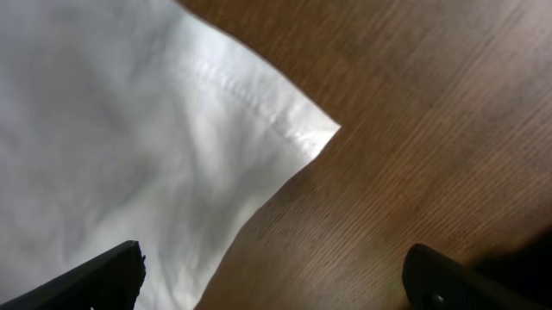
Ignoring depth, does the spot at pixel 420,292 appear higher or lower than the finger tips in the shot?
Lower
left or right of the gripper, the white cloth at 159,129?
Left
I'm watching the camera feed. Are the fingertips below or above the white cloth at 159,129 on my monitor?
Below
